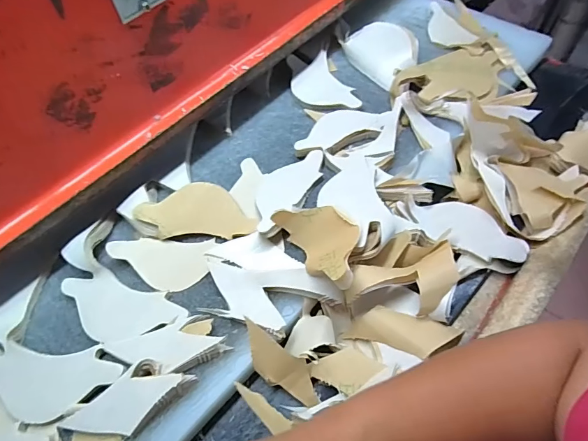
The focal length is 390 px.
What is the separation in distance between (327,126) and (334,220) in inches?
7.72

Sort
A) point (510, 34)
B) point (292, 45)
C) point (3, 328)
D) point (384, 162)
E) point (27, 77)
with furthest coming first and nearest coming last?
1. point (510, 34)
2. point (292, 45)
3. point (384, 162)
4. point (3, 328)
5. point (27, 77)

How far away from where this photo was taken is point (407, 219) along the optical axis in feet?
1.701

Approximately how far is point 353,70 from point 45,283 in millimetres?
582

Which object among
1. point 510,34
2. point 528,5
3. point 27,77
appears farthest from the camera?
point 528,5

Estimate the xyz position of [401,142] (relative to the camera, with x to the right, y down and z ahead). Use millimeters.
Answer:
(167, -120, 607)

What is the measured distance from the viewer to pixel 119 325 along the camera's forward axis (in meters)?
0.459

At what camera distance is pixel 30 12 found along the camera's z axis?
366mm

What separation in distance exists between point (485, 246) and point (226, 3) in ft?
1.495

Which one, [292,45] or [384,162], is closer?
[384,162]

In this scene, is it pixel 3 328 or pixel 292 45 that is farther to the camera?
pixel 292 45

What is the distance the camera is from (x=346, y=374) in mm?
435

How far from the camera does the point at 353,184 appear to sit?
52.8cm

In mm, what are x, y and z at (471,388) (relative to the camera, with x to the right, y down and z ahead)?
(121, 115, 260)

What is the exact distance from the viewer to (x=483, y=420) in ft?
0.825

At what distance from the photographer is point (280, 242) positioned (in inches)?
20.32

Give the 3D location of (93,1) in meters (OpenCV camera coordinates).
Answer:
(-0.198, -0.215, 0.397)

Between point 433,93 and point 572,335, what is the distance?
18.27 inches

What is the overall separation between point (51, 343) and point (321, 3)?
2.055ft

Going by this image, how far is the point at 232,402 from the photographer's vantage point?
446 mm

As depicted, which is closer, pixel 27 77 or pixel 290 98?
pixel 27 77

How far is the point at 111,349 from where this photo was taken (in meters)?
0.446

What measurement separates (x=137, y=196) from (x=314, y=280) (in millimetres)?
271
